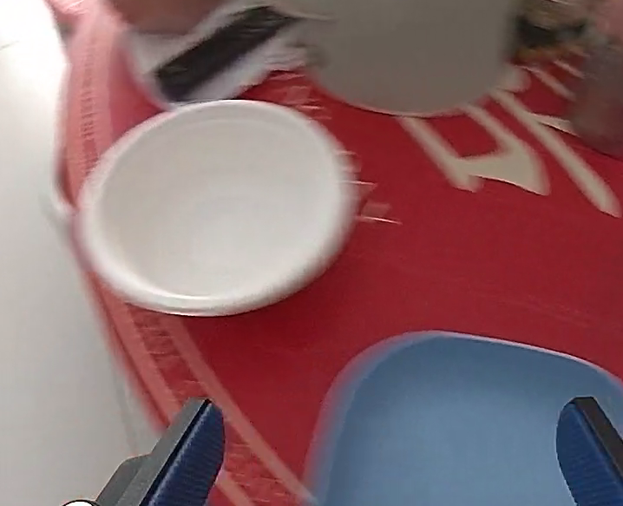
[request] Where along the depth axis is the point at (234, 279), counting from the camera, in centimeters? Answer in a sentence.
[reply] Relative to the camera, the point at (234, 279) sits at a depth of 27.3 centimeters.
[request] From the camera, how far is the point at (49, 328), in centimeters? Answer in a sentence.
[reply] The camera sees the point at (49, 328) at a depth of 76.0 centimeters.
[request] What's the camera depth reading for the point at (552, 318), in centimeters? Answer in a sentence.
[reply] Seen from the camera, the point at (552, 318) lies at a depth of 26.0 centimeters.
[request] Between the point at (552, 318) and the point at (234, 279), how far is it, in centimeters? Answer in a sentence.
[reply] From the point at (234, 279) to the point at (552, 318) it is 16.8 centimeters.
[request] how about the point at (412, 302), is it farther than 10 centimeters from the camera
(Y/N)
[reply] Y
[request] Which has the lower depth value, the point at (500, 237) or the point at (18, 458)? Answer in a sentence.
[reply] In the depth comparison of the point at (500, 237) and the point at (18, 458), the closer one is the point at (500, 237).
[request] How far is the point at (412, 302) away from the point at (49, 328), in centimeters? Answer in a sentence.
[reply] The real-world distance between the point at (412, 302) and the point at (49, 328) is approximately 68.3 centimeters.
